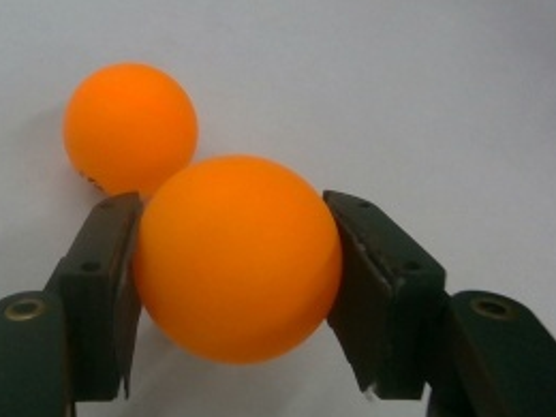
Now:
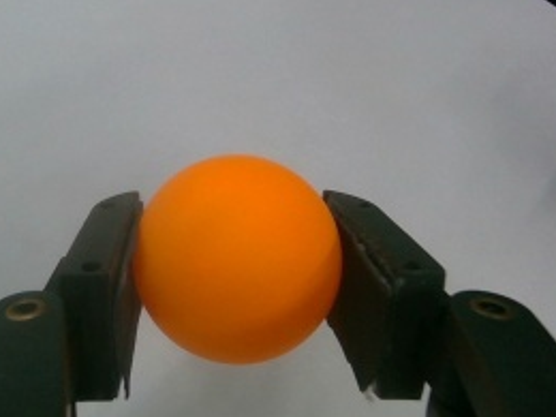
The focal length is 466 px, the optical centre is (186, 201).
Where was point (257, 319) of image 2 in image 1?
moved
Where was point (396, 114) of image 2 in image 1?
[383, 4]
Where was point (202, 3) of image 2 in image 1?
out of view
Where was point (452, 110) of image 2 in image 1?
[450, 2]
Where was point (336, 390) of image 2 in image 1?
hidden
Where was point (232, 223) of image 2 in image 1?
moved
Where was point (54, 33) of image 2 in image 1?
out of view
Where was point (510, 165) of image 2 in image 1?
[522, 59]
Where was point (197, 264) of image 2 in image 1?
moved
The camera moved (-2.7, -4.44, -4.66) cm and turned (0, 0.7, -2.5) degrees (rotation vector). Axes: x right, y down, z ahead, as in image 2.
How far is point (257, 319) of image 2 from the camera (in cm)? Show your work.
Match in image 1: it moved, so can't triangulate
Estimated depth ≈ 7.1 cm
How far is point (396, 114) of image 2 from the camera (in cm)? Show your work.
Match in image 1: (383, 4)
Lens distortion: small
Without the rotation = (383, 4) rotated by (0, -0.7, 2.5) degrees = (385, 14)
Shift in y = 14 - 114 = -100 px
Pixels from centre = 14 - 201 = -187 px
Depth = (focal length × move down - pixels from centre × move ahead) / shift = (466 × (-4.44) - (-187) × (-4.66)) / (-100) = (-2069.04 - 871.42) / (-100) = -2940.46 / (-100) = 29.4 cm
